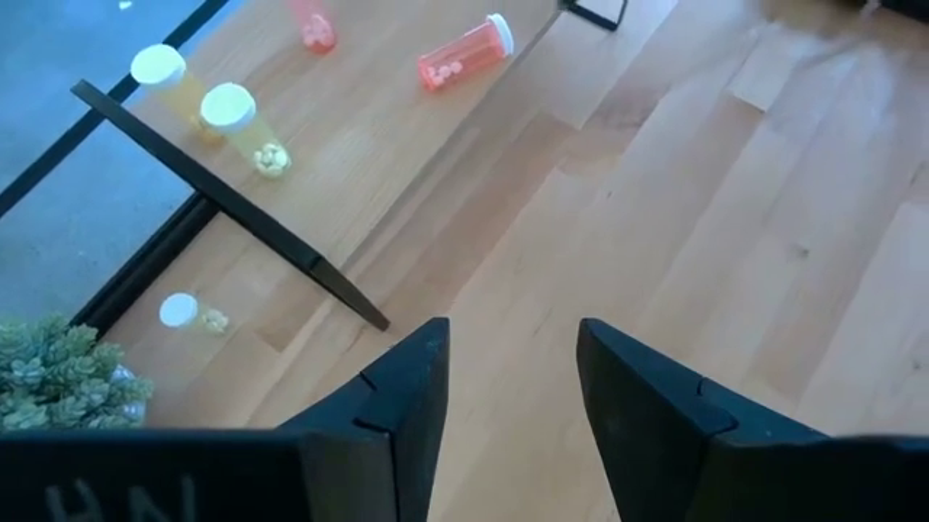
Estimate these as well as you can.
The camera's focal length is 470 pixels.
1. Is pulling the yellowish bottle at (230,115) to the left in the photo a way to move it away from the small pink bottle at (482,48)?
A) yes
B) no
A)
2. A puck slides from the yellowish bottle at (230,115) horizontally toward the right border of the image. Will it go over the image's central vertical line?
A) no
B) yes
B)
